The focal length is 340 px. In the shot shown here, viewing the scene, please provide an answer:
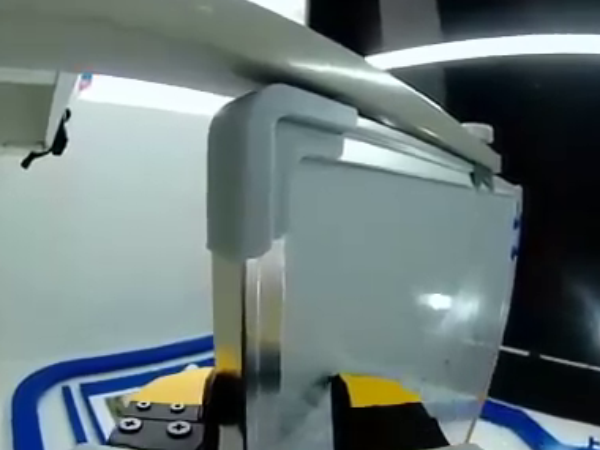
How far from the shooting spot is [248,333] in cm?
8.9

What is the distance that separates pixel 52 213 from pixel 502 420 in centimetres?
251.6

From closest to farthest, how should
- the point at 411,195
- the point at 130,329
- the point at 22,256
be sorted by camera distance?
the point at 411,195
the point at 22,256
the point at 130,329

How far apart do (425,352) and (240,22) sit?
0.220m

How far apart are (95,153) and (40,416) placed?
4.395 feet

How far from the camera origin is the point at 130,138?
1562mm

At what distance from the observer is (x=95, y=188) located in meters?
1.448

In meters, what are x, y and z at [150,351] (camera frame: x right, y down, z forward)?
(-0.832, 0.728, 1.663)

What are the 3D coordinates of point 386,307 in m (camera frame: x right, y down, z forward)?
(0.040, 0.038, 0.148)

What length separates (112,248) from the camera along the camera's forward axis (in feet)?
5.024

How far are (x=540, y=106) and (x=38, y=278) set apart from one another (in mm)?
2844

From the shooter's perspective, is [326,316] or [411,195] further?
[411,195]

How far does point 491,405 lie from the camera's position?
139.4cm

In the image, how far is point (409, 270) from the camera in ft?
0.530

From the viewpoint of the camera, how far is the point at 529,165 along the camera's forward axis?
1.582 meters

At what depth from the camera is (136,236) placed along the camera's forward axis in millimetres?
1626

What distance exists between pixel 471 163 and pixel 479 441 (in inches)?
62.41

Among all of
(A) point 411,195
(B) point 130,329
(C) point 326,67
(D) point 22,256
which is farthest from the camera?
(B) point 130,329

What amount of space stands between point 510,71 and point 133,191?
2283mm

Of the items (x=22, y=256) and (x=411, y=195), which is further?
(x=22, y=256)

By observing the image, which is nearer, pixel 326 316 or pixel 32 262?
pixel 326 316

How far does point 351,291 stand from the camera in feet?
0.411

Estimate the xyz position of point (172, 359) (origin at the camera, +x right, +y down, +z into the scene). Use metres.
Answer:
(-0.711, 0.776, 1.700)
